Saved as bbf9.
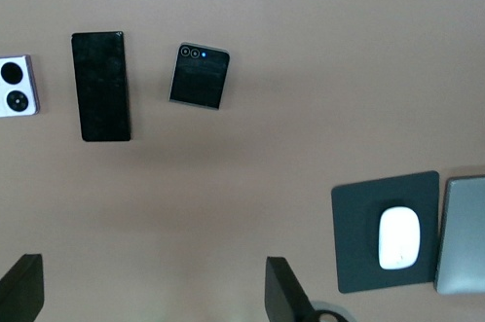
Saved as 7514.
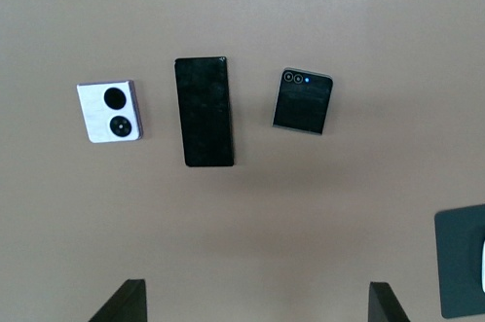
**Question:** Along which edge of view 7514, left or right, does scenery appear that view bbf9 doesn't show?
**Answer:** left

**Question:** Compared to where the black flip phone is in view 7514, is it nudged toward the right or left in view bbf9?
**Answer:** left

